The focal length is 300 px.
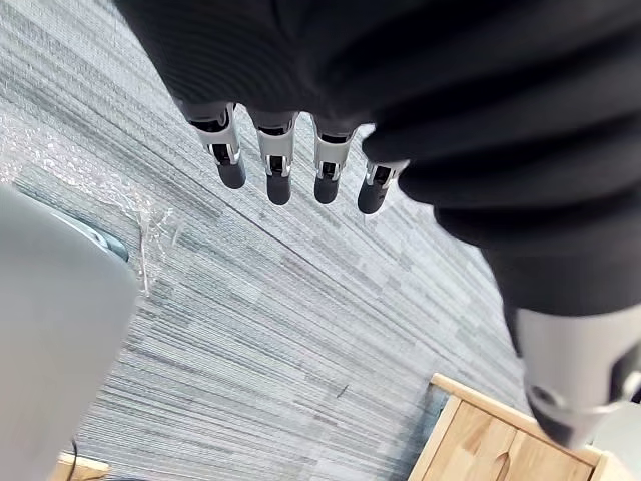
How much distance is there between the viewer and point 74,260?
17.3 centimetres

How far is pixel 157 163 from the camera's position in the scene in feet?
1.626

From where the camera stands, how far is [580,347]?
0.074 m

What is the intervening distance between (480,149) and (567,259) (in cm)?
3.3

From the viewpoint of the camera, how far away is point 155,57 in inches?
3.15

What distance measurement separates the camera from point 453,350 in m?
0.995

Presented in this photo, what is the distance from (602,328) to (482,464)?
36.21 inches

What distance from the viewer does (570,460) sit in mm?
640

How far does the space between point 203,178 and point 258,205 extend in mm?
108

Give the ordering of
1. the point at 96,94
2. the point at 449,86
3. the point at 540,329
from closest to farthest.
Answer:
the point at 449,86 → the point at 540,329 → the point at 96,94

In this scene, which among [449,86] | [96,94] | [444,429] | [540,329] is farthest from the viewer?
[444,429]

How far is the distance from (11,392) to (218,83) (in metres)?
0.193

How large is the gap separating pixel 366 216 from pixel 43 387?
636 mm

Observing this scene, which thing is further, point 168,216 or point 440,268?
point 440,268

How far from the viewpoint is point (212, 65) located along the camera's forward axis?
0.076 metres

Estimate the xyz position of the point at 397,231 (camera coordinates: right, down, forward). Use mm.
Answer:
(181, -47, 794)

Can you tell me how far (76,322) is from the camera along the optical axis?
0.178 metres

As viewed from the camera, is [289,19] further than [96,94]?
No

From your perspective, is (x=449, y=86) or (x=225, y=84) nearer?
(x=449, y=86)

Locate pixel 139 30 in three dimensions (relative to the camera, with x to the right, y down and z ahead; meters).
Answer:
(-0.044, -0.052, 0.072)

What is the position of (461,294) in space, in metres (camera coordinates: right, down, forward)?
(0.428, 0.141, 0.976)

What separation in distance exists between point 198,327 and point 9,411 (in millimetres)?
418

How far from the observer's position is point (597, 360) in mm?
75
